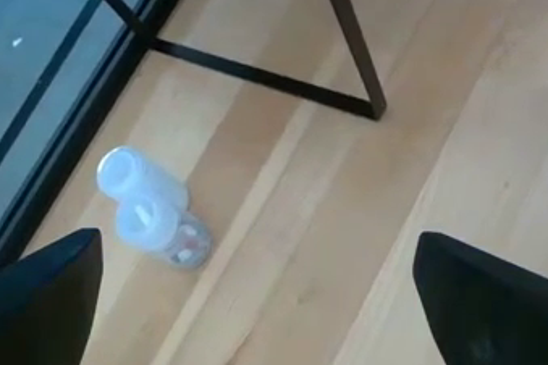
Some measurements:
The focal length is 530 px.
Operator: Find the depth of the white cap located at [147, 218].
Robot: roughly 293 mm
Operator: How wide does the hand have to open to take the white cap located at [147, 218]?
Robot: roughly 36 mm
